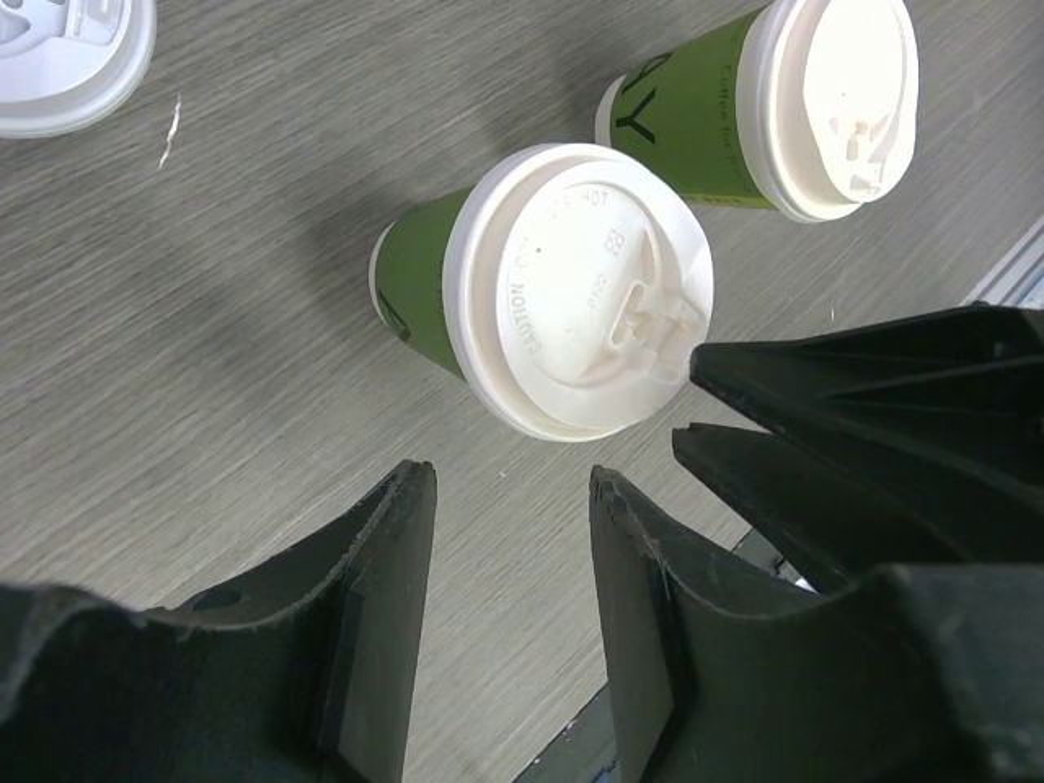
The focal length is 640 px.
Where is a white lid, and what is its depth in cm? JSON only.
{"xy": [74, 56], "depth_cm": 18.6}
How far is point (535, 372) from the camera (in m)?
0.176
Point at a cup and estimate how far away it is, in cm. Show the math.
Location: (552, 284)
Endpoints: (471, 387), (645, 169)
Size in pixels = sqrt((645 - 471)^2 + (387 - 169)^2) = 279 px
Real size: about 7.9 cm
Distance = focal length * real size / size in pixels = 640 * 7.9 / 279 = 18.1 cm
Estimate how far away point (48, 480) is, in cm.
22.1
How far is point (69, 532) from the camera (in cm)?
22.7
